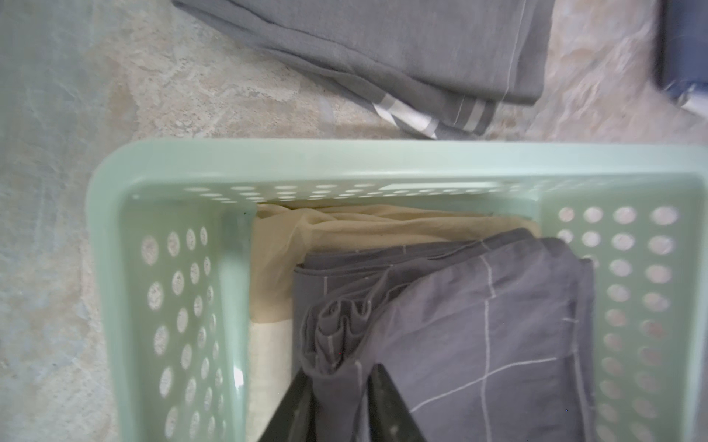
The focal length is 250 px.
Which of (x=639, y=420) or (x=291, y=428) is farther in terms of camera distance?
(x=639, y=420)

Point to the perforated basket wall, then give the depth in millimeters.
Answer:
[345, 157], 79 millimeters

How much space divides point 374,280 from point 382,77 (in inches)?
4.14

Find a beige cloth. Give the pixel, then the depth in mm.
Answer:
[345,229], 136 mm

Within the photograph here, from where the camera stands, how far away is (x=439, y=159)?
0.085 m

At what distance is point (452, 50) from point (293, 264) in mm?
142

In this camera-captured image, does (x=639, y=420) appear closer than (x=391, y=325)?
No

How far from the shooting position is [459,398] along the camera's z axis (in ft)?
0.396

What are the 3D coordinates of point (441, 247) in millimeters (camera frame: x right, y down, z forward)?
(52, 11, 137)

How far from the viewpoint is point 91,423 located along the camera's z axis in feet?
0.464

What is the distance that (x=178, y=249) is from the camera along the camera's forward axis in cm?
10.1

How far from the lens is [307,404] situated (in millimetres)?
71

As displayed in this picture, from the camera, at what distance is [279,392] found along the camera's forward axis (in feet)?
0.476

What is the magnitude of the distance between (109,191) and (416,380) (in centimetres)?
12.6

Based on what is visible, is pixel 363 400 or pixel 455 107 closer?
pixel 363 400

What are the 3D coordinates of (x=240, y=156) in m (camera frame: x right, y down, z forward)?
(-0.032, -0.019, 0.073)

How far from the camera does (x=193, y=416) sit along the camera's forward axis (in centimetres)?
10.8

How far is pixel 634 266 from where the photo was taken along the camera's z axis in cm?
14.0

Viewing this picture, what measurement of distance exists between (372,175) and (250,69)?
4.38 inches

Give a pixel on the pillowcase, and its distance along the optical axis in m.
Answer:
[478,325], 0.118 m
